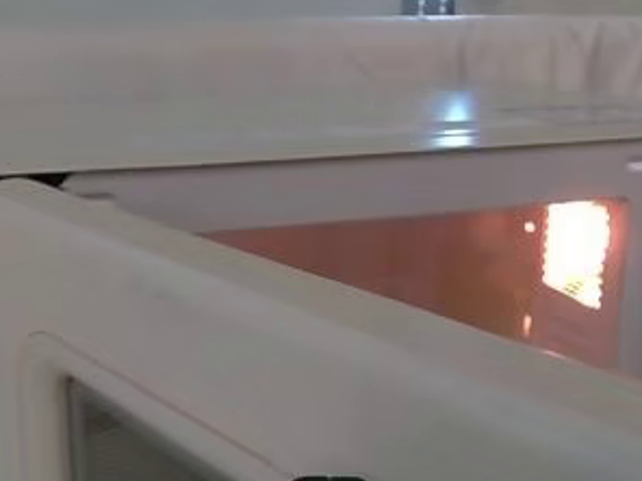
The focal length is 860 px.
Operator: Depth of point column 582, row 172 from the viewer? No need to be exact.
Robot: about 39 centimetres
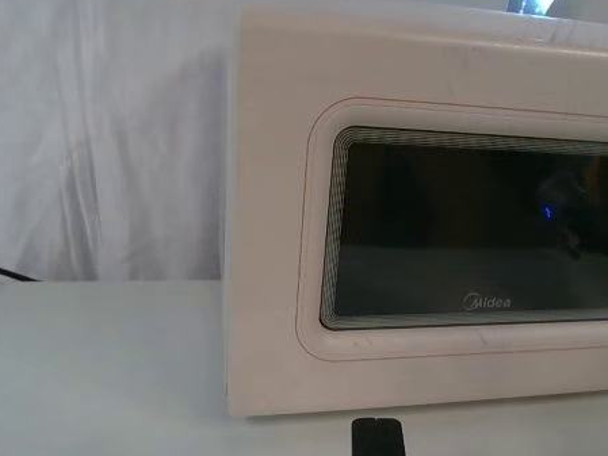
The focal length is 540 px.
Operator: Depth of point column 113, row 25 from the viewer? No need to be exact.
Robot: about 55 centimetres
